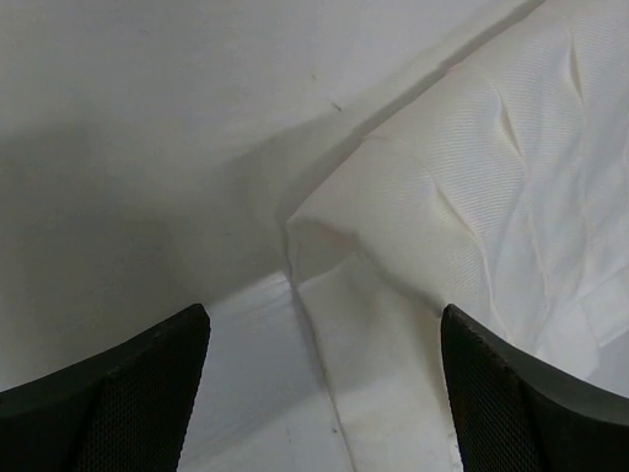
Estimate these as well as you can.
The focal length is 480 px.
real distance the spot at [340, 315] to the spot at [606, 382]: 24.6 cm
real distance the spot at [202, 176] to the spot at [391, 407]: 12.9 cm
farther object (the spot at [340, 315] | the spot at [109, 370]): the spot at [340, 315]
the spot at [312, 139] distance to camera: 15.7 cm
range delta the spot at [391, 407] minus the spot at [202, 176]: 6.3 cm
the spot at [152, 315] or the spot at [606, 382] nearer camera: the spot at [152, 315]
